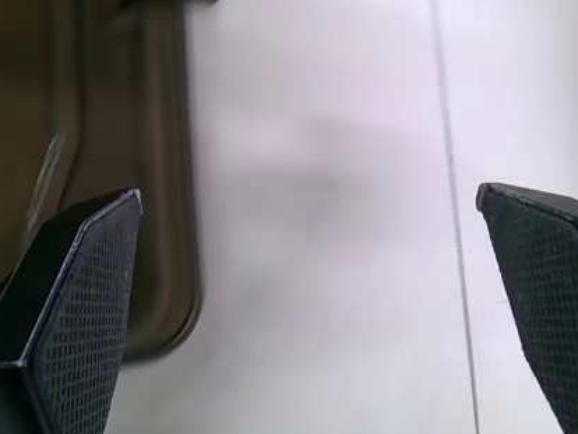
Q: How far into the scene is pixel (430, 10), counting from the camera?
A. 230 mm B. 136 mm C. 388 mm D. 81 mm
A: A.
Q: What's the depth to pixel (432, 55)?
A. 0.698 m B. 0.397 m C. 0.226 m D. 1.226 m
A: C.
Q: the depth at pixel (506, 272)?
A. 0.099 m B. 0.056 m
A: A.
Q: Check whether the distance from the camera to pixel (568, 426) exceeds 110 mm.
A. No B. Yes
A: A.
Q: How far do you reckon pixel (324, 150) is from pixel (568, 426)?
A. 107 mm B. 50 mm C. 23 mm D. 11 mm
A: A.
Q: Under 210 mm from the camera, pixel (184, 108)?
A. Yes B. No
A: A.
